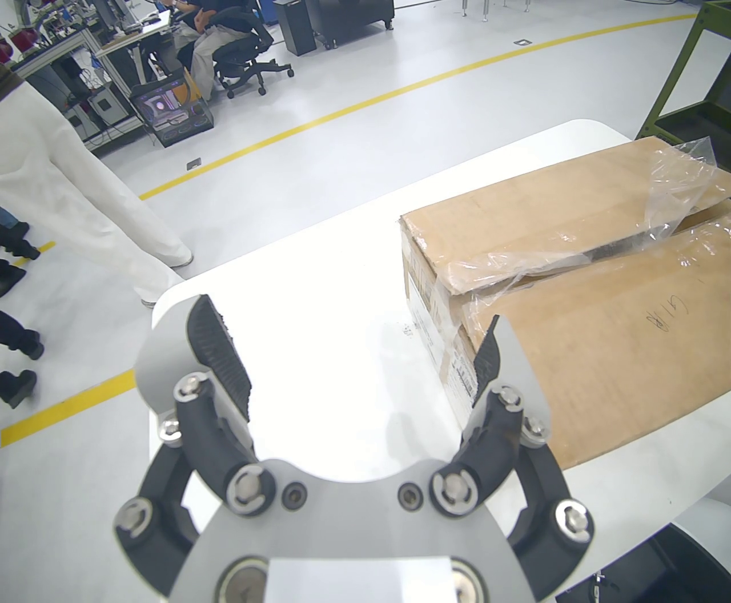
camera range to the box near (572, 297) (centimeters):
20.1
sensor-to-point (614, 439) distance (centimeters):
15.5
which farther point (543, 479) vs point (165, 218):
point (165, 218)
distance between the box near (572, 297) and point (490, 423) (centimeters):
18.2
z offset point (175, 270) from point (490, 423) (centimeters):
144.6
